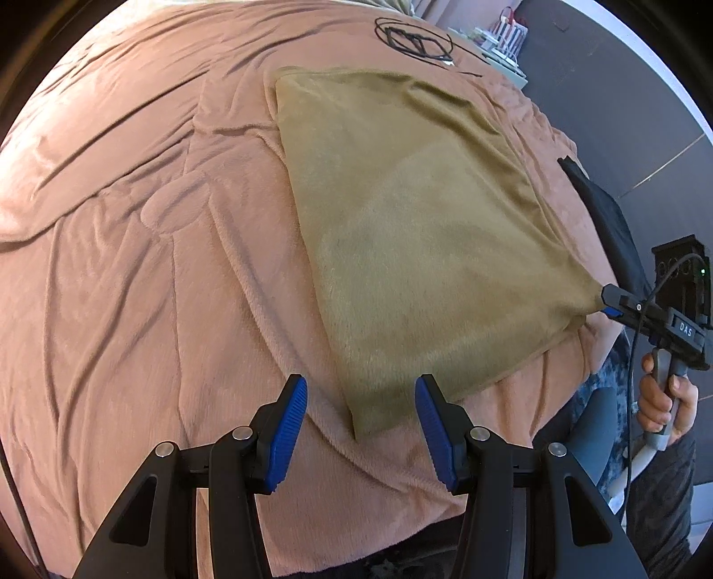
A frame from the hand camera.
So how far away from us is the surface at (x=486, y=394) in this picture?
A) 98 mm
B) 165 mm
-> B
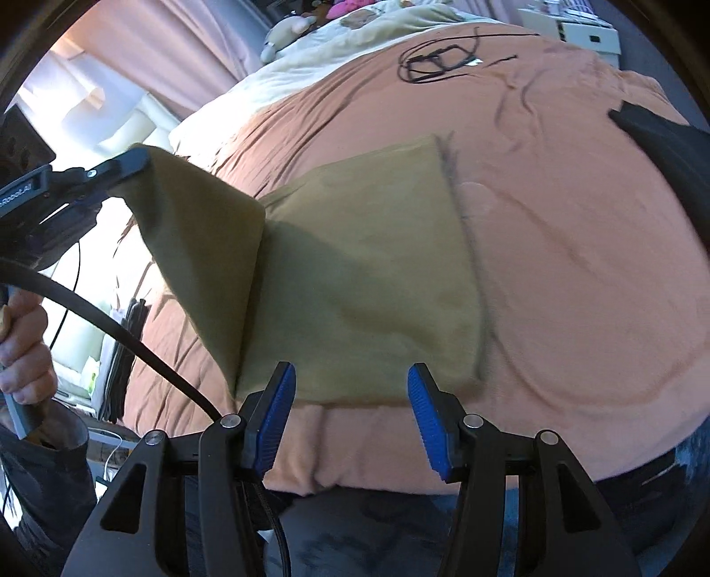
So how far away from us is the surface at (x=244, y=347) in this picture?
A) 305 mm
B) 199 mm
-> A
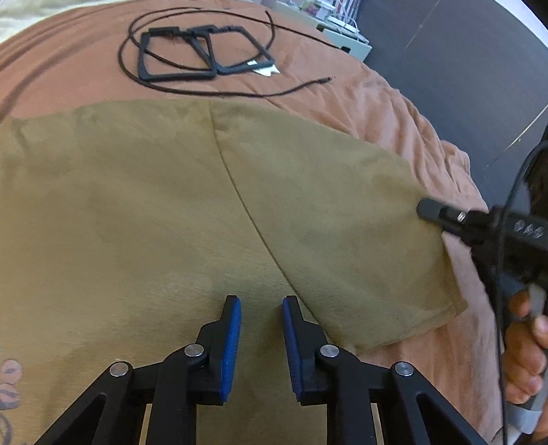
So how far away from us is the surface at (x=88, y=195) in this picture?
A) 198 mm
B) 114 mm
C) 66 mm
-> B
